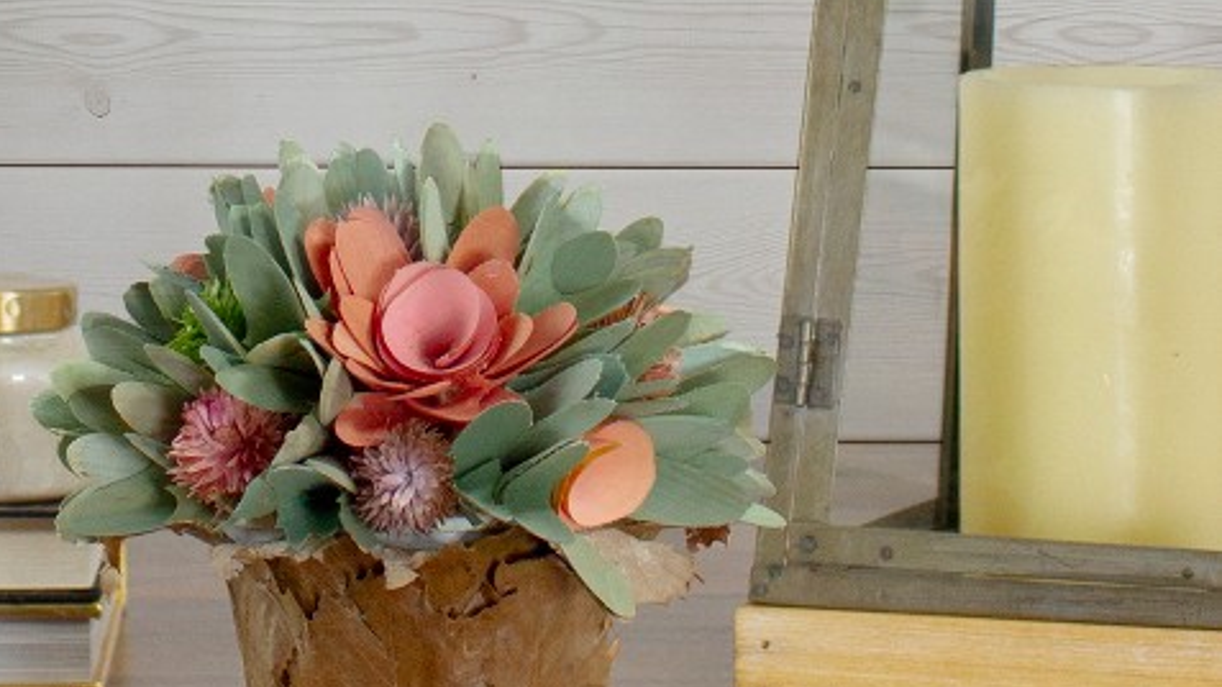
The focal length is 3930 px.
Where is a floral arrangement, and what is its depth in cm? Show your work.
Location: (411, 372)
Endpoints: (62, 367), (764, 383)
Span in the image = sqrt((764 - 62)^2 + (383 - 367)^2) = 702 px
Physical span ≈ 22.9 cm
Depth = focal length * physical span / span in the image = 3930 * 22.9 / 702 = 128.2 cm
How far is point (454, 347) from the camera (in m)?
1.260
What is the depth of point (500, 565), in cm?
128.0
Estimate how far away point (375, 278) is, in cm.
127.3
